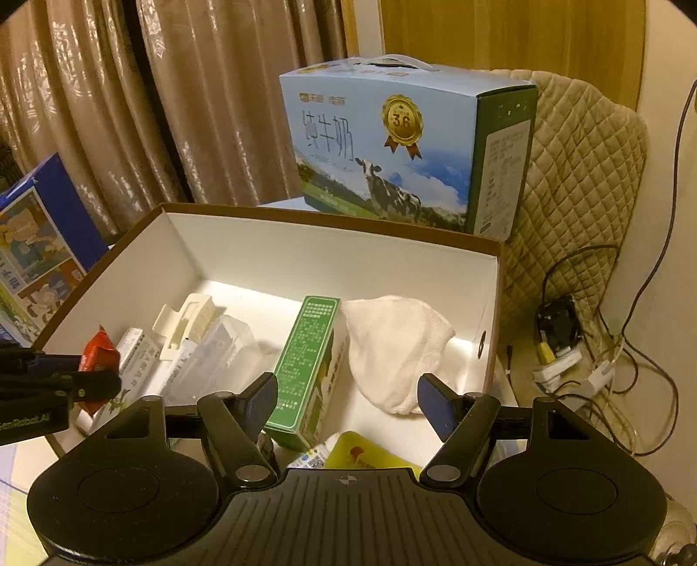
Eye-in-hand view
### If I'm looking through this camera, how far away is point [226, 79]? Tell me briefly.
0.972 m.

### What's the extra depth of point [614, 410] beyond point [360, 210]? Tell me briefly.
Around 0.109 m deeper.

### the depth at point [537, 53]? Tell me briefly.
The depth is 0.318 m.

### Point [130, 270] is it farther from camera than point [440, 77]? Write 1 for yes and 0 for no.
1

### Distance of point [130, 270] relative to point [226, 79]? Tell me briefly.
It's about 1.092 m.

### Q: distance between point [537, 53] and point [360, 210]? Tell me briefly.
Roughly 0.383 m.

